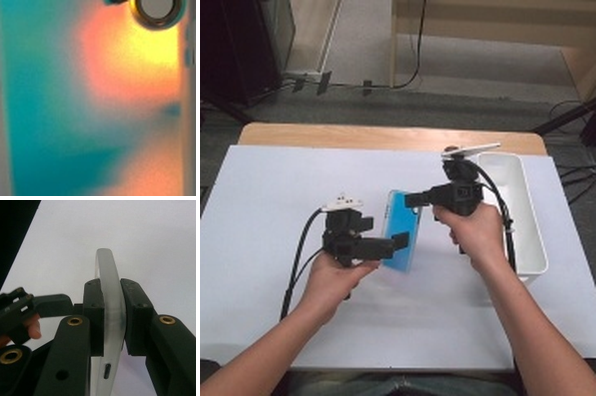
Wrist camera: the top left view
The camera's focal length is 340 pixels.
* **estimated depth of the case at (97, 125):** 11.4 cm
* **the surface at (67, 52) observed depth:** 11.0 cm
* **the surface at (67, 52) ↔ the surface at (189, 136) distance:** 5.1 cm
